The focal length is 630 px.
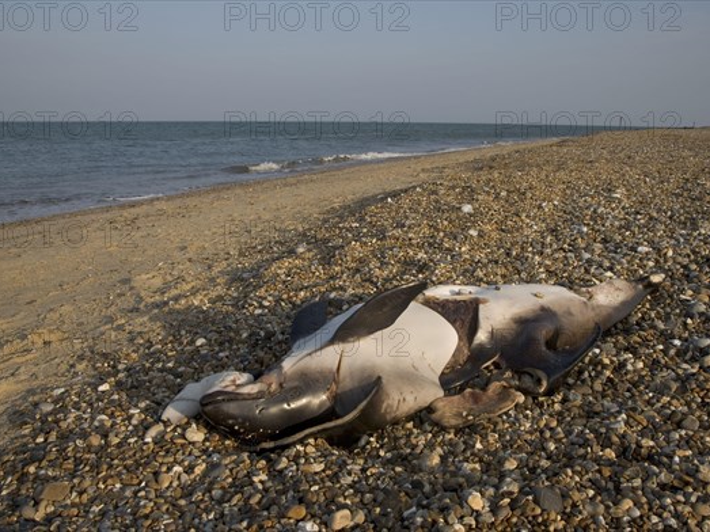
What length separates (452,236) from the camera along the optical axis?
776 cm

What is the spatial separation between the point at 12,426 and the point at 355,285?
128 inches

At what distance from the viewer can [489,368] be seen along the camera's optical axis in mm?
4743

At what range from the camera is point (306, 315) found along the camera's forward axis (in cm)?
497

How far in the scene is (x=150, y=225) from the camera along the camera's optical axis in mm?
11473

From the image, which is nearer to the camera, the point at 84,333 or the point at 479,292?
the point at 479,292

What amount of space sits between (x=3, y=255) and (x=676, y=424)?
968 centimetres

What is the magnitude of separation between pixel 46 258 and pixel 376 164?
17.5 m

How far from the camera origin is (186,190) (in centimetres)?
1877

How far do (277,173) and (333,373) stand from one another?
21.0m

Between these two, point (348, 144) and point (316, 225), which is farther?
point (348, 144)

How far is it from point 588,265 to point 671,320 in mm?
1499

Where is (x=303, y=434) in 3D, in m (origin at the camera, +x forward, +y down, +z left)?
(3.82, 1.03, 0.31)

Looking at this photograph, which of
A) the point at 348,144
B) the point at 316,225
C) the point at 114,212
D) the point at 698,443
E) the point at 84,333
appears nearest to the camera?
the point at 698,443

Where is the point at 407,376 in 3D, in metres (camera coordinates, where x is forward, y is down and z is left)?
(4.24, 0.75, -0.36)

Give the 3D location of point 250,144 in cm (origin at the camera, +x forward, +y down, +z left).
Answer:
(4230, -822, 707)

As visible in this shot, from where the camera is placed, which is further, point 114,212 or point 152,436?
point 114,212

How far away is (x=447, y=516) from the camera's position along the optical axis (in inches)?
123

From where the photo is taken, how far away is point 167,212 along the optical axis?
1308 cm

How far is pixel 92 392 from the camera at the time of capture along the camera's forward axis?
4870mm

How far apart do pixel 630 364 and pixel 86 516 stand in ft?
12.3

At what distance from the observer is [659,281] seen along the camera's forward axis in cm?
564

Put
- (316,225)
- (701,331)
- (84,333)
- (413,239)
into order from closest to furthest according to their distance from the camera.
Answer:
(701,331)
(84,333)
(413,239)
(316,225)
